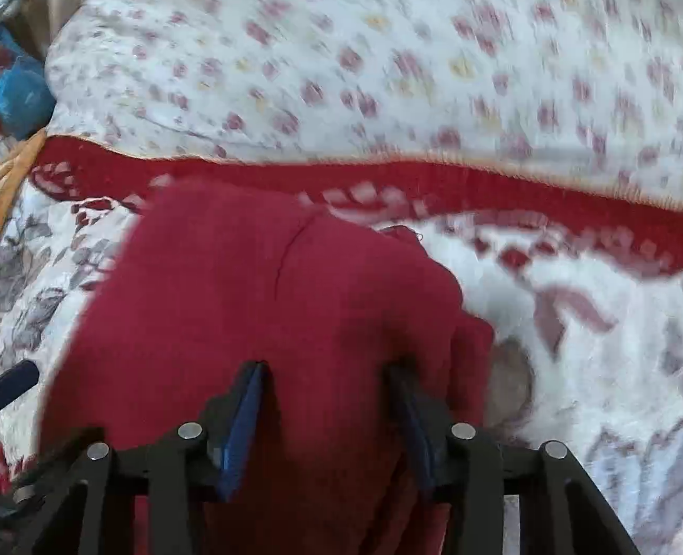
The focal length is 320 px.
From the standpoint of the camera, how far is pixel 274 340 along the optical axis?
0.118m

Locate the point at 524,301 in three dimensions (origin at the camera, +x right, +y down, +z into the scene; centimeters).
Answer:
(11.7, 1.4, 18.3)

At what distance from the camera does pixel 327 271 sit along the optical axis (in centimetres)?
12.7

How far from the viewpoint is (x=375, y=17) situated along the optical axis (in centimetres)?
26.7

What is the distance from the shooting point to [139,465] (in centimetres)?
6.0

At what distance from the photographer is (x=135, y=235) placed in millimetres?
168

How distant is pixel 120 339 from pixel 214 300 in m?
0.057

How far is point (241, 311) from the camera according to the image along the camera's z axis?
12.9 centimetres

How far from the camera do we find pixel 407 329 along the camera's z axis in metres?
0.115

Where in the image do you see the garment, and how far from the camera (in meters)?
(279, 291), 0.129 meters

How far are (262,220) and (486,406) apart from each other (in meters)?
0.148

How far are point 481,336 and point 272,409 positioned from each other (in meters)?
0.106

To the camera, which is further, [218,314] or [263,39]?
[263,39]

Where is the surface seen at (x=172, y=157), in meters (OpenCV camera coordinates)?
(-0.253, -0.183, 0.415)

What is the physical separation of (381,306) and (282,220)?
0.071 metres

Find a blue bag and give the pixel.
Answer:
(21,96)

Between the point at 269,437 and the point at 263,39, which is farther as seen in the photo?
the point at 263,39

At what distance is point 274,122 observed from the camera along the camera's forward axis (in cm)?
35.1
